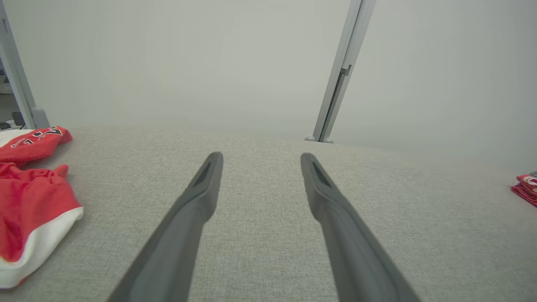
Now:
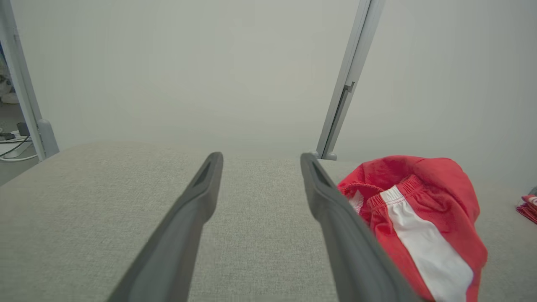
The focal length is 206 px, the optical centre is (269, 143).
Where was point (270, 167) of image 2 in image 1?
[264, 148]
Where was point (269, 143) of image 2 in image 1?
[265, 128]
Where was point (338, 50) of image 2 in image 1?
[335, 32]
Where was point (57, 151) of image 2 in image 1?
hidden
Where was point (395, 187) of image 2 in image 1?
moved
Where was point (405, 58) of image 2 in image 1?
[402, 40]
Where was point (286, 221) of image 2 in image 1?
[277, 197]
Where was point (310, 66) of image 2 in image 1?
[306, 48]
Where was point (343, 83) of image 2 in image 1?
[340, 67]
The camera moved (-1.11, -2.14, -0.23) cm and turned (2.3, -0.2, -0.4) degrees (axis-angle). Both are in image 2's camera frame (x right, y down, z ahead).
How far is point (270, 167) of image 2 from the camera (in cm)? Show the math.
Match in image 1: (264, 148)
Lens distortion: small
Corrected for the turn = (264, 148) rotated by (-2.3, 0.2, 0.4) degrees = (265, 156)
Parallax in y = 156 - 167 = -11 px
Pixels from centre = 156 - 143 = 13 px
Depth = (focal length * move down - pixels from centre * move ahead) / parallax = (206 * (-2.14) - 13 * (-0.23)) / (-11) = (-440.84 - (-2.99)) / (-11) = -437.85 / (-11) = 39.8 cm
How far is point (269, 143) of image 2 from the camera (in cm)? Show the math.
Match in image 1: (265, 128)
Lens distortion: small
Corrected for the turn = (265, 128) rotated by (-2.3, 0.2, 0.4) degrees = (266, 136)
Parallax in y = 136 - 143 = -7 px, too small to triangulate
Depth ~ 74.6 cm
